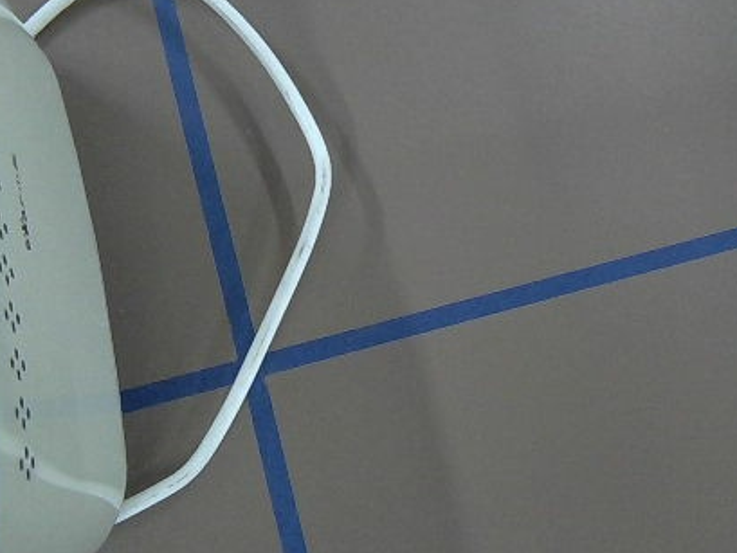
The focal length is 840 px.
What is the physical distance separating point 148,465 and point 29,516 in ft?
0.466

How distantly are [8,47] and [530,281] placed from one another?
247mm

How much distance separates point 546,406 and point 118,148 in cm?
23.8

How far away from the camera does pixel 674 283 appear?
0.409 meters

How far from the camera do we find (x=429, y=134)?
414 millimetres

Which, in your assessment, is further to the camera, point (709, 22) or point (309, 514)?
point (709, 22)

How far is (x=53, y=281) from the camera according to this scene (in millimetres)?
292

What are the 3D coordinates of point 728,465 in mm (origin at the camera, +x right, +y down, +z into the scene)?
(173, 91, 396)

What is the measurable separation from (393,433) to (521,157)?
5.88 inches

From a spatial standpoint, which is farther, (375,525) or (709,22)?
(709,22)

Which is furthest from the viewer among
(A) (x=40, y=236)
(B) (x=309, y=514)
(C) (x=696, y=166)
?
(C) (x=696, y=166)

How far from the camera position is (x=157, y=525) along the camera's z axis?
37.9 cm

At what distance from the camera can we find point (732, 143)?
42.2cm

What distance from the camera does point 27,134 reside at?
0.980 feet

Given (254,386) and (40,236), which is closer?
(40,236)

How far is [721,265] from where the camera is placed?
411 millimetres

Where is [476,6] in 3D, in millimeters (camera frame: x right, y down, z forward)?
(56, -140, 426)

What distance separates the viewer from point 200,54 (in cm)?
41.4

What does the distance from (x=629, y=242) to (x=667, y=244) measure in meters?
0.020

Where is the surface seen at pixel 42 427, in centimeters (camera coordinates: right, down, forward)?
(-9.5, 4.4, 25.3)

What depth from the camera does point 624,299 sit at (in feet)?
1.332

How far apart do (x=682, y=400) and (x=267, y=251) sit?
0.696ft

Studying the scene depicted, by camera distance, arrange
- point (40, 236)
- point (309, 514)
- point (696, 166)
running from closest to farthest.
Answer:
point (40, 236)
point (309, 514)
point (696, 166)
